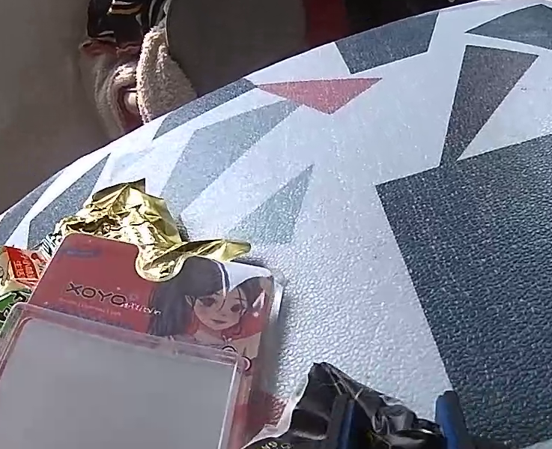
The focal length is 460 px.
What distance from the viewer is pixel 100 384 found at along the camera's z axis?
0.14m

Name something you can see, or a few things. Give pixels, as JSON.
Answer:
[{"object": "clear plastic blister pack", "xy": [96, 439]}]

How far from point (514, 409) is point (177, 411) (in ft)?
0.34

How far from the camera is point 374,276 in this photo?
175 mm

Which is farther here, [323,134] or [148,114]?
[148,114]

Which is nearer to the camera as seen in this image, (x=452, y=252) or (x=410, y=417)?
(x=410, y=417)

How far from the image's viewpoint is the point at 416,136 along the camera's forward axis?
23.8 centimetres

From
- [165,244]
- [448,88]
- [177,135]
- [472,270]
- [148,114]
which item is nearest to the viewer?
[472,270]

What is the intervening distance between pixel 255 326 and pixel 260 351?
1.4cm

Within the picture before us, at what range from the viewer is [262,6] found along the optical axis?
0.79 metres

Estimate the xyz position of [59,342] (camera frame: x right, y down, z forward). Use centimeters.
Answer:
(-8.3, 3.9, 15.5)

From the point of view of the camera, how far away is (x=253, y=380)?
0.16 m

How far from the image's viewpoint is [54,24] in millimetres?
1038

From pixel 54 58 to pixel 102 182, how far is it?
2.953ft

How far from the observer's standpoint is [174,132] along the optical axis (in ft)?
1.35

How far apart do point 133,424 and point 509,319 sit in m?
0.13

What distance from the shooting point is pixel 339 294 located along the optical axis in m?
0.18

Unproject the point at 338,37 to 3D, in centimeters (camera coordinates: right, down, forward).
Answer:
(10.7, -38.2, 88.5)
